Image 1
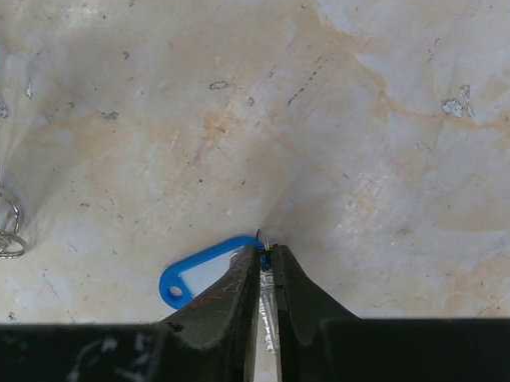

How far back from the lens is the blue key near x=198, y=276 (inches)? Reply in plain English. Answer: Somewhere near 6.4 in.
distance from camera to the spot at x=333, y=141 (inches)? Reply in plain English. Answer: 5.7 in.
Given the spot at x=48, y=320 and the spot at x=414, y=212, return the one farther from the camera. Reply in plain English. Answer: Looks like the spot at x=48, y=320.
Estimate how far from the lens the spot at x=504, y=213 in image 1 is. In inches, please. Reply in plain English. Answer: It's about 5.8 in away.
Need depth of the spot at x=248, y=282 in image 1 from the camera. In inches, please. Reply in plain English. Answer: The camera is 4.3 in from the spot at x=248, y=282 in image 1.
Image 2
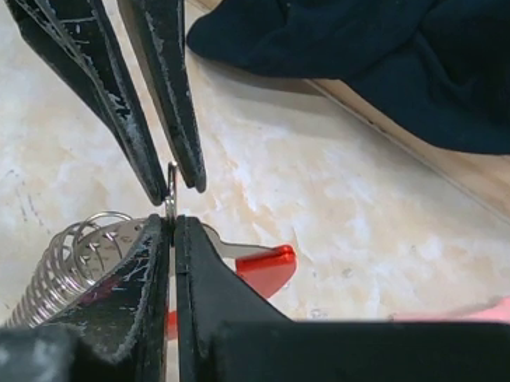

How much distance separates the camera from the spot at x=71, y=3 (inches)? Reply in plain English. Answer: Looks like 4.8 in.
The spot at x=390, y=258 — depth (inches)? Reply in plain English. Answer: Depth: 15.1 in.
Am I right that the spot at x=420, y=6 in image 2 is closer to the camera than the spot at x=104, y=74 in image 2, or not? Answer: no
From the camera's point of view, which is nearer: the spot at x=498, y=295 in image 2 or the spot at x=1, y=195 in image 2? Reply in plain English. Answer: That would be the spot at x=1, y=195 in image 2.
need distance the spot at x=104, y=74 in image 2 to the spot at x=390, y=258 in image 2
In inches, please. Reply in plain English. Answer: 11.5 in or so.
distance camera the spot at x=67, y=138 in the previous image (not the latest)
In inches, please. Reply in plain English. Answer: I'd estimate 6.1 in.
